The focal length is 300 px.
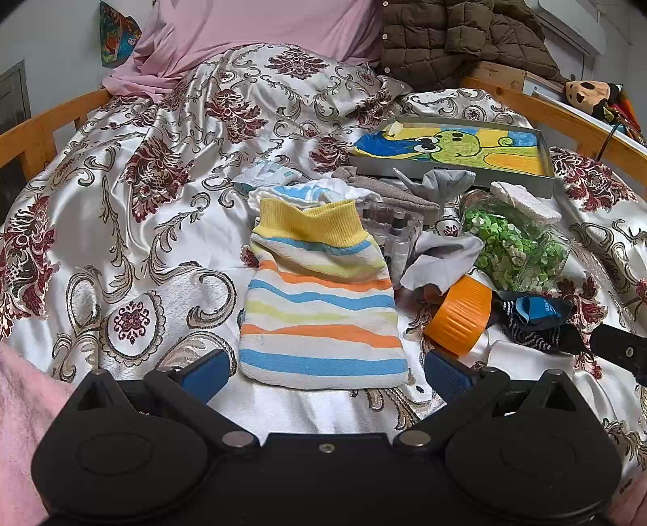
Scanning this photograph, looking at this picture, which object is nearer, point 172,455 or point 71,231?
point 172,455

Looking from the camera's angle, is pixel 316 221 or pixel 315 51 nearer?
pixel 316 221

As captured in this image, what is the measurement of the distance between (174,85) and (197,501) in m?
1.03

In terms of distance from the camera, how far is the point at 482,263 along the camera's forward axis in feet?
1.05

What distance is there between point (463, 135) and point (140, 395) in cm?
68.4

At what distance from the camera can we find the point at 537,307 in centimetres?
23.4

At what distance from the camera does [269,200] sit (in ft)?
0.85

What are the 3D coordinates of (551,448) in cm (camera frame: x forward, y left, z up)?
(4.5, -4.9, -3.7)

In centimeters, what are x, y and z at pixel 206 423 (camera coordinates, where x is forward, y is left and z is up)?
(6.4, 3.0, -3.6)

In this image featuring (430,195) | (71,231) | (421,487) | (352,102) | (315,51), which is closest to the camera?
(421,487)

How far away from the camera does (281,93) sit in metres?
0.62

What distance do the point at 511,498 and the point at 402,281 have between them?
228 mm

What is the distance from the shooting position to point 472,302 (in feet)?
0.73

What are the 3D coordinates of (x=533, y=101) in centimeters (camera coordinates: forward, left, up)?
(51.4, -50.1, 43.4)

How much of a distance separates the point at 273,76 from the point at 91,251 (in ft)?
2.11

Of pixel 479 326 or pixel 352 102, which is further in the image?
pixel 352 102

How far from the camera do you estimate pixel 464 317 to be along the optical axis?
21.5cm

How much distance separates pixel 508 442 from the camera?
0.05m

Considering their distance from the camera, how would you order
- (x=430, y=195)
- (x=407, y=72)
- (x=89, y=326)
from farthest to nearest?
(x=407, y=72) > (x=430, y=195) > (x=89, y=326)

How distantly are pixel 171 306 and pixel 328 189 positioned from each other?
179 mm

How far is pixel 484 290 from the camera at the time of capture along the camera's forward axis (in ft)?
0.79

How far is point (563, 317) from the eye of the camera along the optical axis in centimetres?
22.3

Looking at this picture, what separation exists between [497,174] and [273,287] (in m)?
0.38
